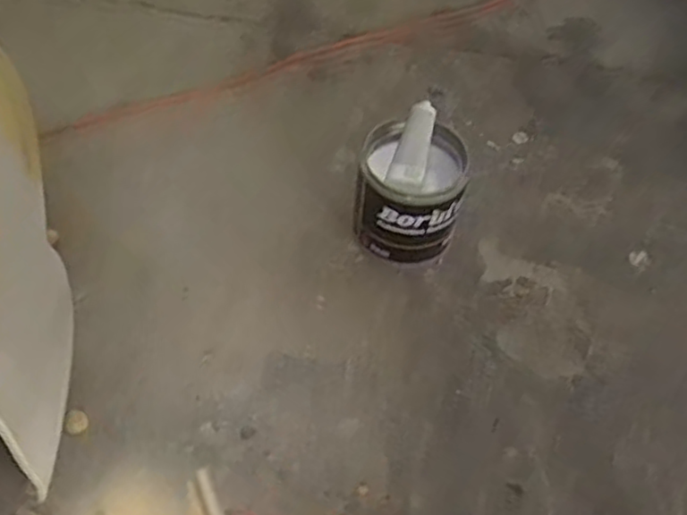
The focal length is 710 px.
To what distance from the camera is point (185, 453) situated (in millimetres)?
841

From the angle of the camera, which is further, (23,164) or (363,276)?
(363,276)

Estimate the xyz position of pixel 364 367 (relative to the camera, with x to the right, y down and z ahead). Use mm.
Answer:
(27, 142, 912)

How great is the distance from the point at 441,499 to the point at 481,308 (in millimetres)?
285

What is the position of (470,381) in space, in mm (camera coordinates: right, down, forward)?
(163, 160, 915)

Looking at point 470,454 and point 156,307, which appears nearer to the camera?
point 470,454

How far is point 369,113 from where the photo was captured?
1.27 metres

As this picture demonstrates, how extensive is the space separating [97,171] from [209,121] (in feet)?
0.64

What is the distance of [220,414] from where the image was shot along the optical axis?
0.88 meters

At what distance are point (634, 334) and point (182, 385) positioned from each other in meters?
0.62

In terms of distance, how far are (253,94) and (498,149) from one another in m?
0.43

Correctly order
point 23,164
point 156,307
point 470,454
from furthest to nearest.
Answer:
1. point 156,307
2. point 470,454
3. point 23,164

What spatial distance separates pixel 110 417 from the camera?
0.87 m

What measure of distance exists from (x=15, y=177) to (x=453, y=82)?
88.4cm

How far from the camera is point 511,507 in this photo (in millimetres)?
823

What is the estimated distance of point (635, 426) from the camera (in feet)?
2.87

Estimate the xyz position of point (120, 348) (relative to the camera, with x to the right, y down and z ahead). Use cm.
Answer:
(-29.3, 11.9, 93.3)

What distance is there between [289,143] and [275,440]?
575mm

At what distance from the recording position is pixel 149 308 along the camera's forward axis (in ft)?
3.17

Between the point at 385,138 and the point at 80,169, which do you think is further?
the point at 80,169

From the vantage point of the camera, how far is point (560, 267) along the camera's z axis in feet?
3.47

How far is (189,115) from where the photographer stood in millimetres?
1139

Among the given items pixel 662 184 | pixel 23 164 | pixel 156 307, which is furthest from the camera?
pixel 662 184
